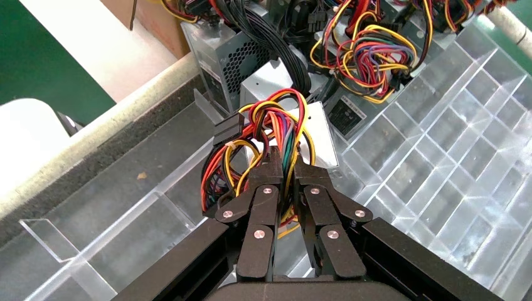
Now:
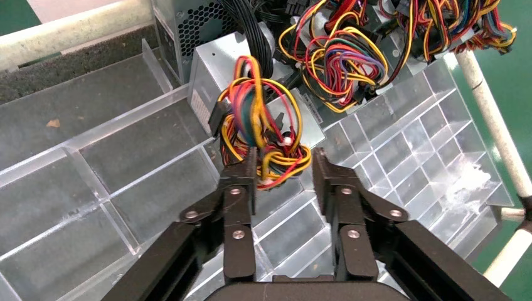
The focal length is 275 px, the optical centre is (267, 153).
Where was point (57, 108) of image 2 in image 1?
[141, 162]
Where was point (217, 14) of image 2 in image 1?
[251, 51]
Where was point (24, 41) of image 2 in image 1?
[114, 116]
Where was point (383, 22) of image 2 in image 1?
[399, 10]
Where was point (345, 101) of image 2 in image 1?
[383, 91]
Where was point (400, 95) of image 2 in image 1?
[437, 72]
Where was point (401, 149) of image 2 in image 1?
[454, 124]
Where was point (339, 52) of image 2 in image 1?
[366, 50]
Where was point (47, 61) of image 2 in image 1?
[127, 128]
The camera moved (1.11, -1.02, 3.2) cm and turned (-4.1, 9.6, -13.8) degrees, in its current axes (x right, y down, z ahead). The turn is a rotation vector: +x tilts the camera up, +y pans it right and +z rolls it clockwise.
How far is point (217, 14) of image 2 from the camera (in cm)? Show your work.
In image 1: (251, 51)
Lens distortion: small
Without the rotation = (251, 51) rotated by (4.1, -9.6, 13.8) degrees = (232, 20)
Parallax in x = 232 − 217 = 15 px
Pixels from centre = 232 − 267 = -35 px
Depth = (focal length × move right − pixels from centre × move ahead) / parallax = (275 × 1.11 − (-35) × 3.2) / 15 = (305.25 − (-112)) / 15 = 417.25 / 15 = 27.8 cm
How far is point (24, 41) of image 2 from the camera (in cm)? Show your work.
In image 1: (114, 116)
Lens distortion: small
Without the rotation = (114, 116) rotated by (4.1, -9.6, 13.8) degrees = (62, 44)
Parallax in x = 62 − 24 = 38 px
Pixels from centre = 62 − 267 = -205 px
Depth = (focal length × move right − pixels from centre × move ahead) / parallax = (275 × 1.11 − (-205) × 3.2) / 38 = (305.25 − (-656)) / 38 = 961.25 / 38 = 25.3 cm
